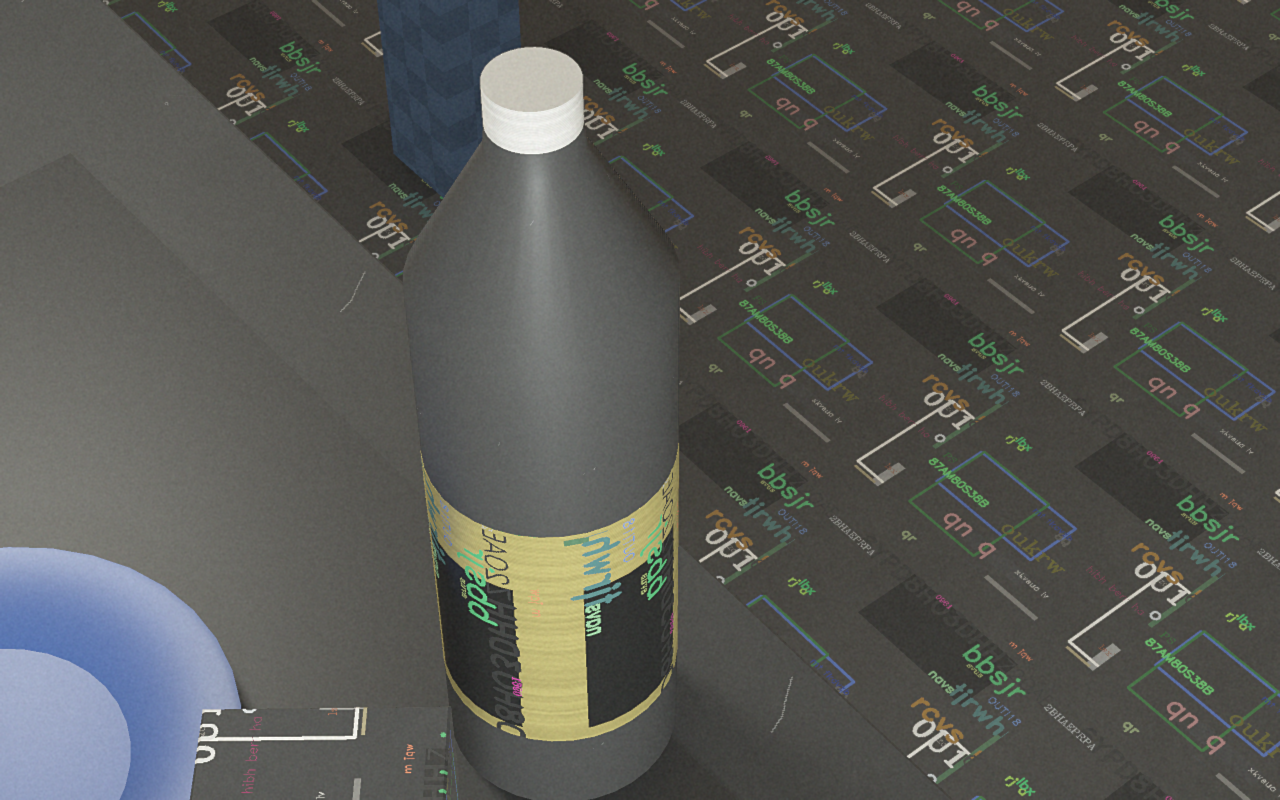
The depth at the point at (552, 477) is 747 mm.
The depth at the bottle near (549, 445) is 736 mm.
The depth at the point at (975, 392) is 2213 mm.
The depth at the point at (329, 114) is 2499 mm.
The depth at the point at (173, 186) is 1123 mm.
The depth at the point at (444, 142) is 2335 mm.
The z-distance from the camera to the point at (500, 357) is 712 mm.
The point at (154, 530) has a depth from the camera of 974 mm.
